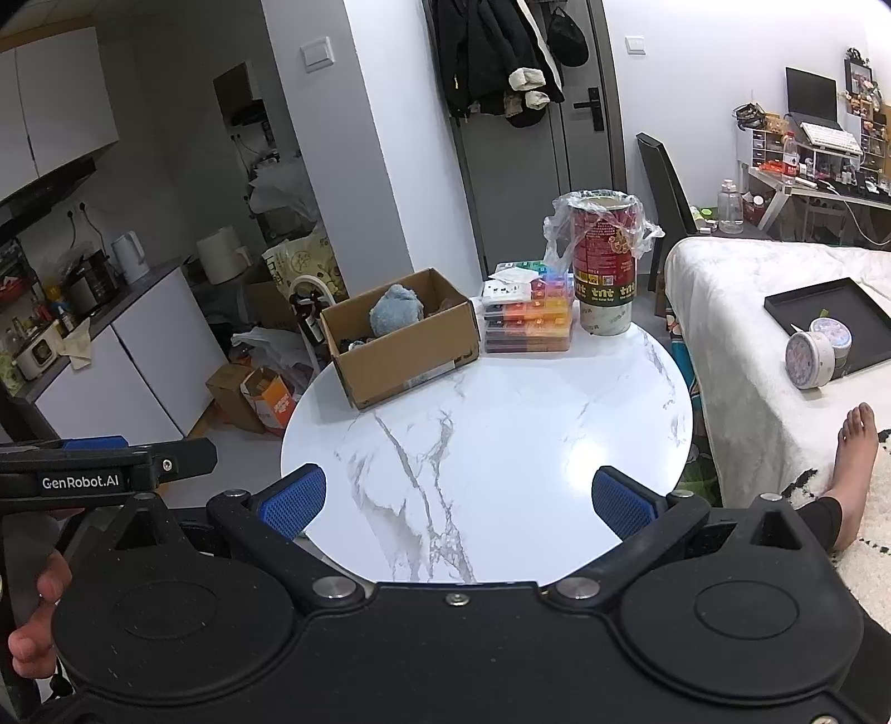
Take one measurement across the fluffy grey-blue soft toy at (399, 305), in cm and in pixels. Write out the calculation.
Real size: about 8.1 cm
Endpoints: (370, 318), (417, 298)
Size in the image = sqrt((417 - 370)^2 + (318 - 298)^2) = 51 px
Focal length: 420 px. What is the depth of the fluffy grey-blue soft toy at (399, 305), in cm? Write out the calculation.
Depth = focal length * real size / size in the image = 420 * 8.1 / 51 = 66.7 cm
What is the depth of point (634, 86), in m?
1.44
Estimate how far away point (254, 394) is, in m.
1.49
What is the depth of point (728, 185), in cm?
134.3
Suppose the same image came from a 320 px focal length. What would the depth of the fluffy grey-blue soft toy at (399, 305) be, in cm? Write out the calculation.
Depth = focal length * real size / size in the image = 320 * 8.1 / 51 = 50.8 cm
